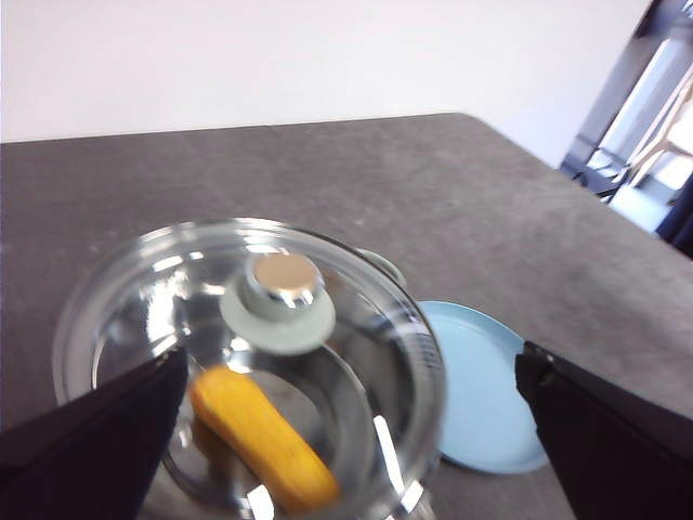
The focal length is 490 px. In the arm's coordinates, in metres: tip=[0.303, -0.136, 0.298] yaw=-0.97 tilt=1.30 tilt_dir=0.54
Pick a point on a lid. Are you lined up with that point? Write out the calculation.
Lid: at (261, 325)
Where the gripper would land, going straight down: below the image
Error right in the image ≈ -0.031 m
Error up in the image ≈ 0.122 m
Image right, in the arm's axes = (cos(yaw), sin(yaw)) = (cos(-0.97), sin(-0.97)) = (0.565, -0.825)
Image up, in the arm's axes = (-sin(yaw), cos(yaw)) = (0.825, 0.565)
Move = error right × image right + error up × image up = -0.031 × (0.565, -0.825) + 0.122 × (0.825, 0.565) = (0.083, 0.095) m
Goal = tip + move = (0.303, -0.136) + (0.083, 0.095) = (0.386, -0.041) m
Length of the move = √(0.083² + 0.095²) = 0.126 m
Lined up (within 0.02 m)? 0.126 ≥ 0.02, so no
